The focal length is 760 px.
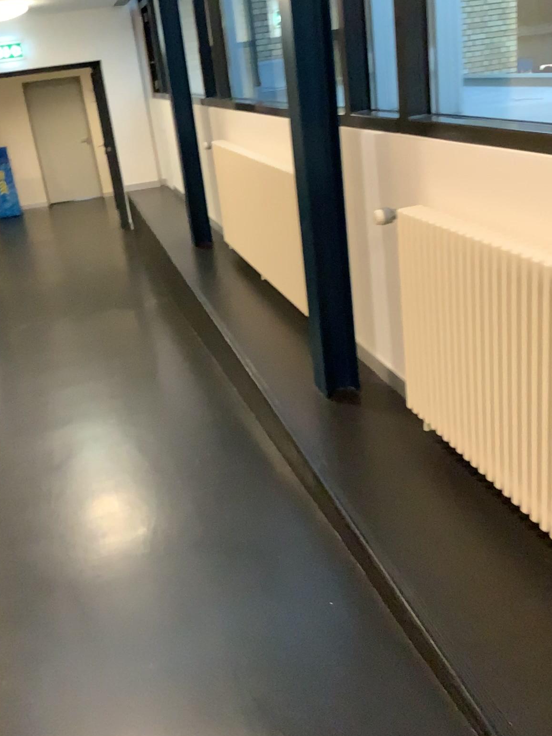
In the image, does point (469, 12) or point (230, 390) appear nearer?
point (469, 12)

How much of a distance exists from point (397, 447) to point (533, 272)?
108 centimetres

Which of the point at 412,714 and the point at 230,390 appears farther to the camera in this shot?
the point at 230,390

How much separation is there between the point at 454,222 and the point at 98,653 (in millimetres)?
1635

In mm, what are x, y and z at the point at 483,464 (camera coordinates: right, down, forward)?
(636, 295, 2362)

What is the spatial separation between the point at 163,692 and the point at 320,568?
2.11 feet

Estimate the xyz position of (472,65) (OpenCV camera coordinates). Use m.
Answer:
(0.69, -1.06, 2.63)

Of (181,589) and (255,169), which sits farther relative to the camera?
(255,169)

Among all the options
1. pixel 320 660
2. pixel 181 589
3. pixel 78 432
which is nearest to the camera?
pixel 320 660

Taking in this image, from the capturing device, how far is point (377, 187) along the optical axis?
9.50 ft

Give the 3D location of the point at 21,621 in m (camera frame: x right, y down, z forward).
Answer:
(-0.78, 0.77, 2.35)

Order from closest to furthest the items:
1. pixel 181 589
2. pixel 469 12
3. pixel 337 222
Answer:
pixel 181 589 < pixel 469 12 < pixel 337 222

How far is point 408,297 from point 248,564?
1013 mm

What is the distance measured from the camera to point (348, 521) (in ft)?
7.99

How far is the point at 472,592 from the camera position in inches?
80.2

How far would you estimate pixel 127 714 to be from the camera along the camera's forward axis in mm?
1928

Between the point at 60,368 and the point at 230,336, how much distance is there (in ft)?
4.32

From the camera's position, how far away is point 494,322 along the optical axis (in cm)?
209

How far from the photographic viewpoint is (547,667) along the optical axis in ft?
5.87

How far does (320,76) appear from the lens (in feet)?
9.21

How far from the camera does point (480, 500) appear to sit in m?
2.42

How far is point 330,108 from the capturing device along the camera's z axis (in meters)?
2.87

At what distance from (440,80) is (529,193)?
86 cm
